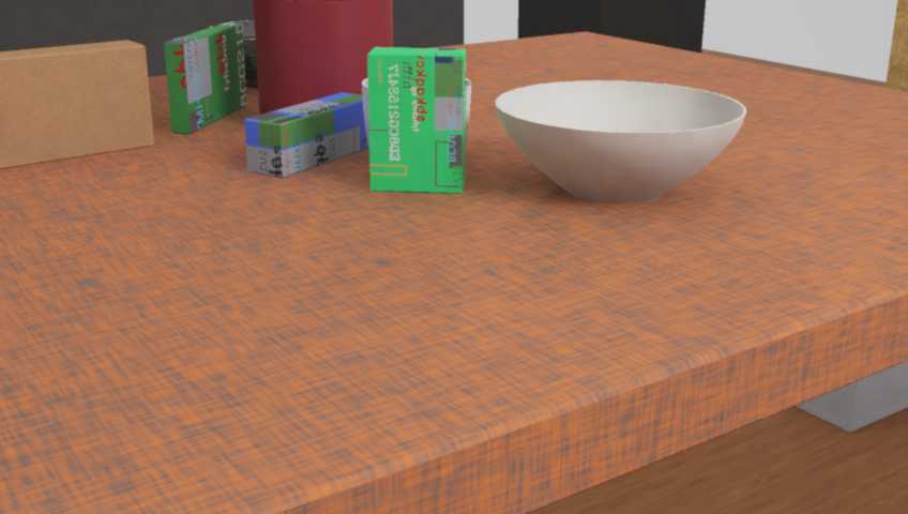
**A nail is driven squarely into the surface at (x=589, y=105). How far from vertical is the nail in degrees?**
58 degrees.

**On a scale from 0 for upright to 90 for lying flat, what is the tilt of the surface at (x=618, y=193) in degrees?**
50 degrees.

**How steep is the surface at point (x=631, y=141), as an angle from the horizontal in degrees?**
74 degrees.

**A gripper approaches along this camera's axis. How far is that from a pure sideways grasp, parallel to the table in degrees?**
20 degrees.

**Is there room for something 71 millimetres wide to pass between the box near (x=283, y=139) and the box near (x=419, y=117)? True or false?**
False.

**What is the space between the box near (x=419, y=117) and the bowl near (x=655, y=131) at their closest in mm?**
13 millimetres.

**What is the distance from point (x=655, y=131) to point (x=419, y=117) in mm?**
116 millimetres.

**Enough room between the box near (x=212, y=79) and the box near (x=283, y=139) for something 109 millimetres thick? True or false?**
False.

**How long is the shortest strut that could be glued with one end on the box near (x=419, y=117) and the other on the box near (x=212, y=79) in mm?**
133 millimetres.

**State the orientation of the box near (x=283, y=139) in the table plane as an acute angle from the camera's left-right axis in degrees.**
58 degrees.

